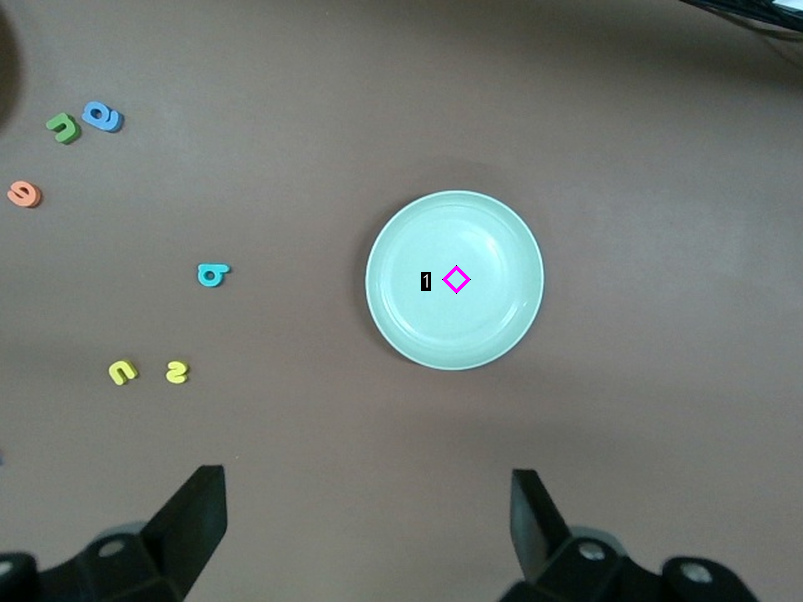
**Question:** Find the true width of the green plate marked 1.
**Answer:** Roughly 19.8 centimetres.

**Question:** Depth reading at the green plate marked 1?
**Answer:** Roughly 55.3 centimetres.

